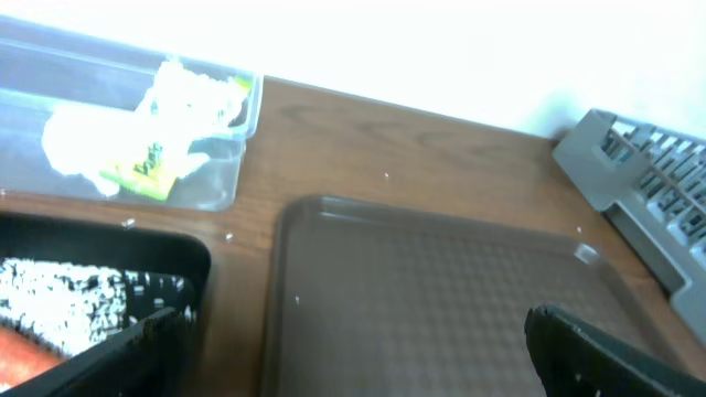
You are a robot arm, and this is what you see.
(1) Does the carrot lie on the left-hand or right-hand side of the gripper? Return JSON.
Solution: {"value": "left"}
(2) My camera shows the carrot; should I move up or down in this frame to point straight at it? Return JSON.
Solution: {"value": "down"}
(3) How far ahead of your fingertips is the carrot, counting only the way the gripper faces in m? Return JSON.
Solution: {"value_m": 0.065}
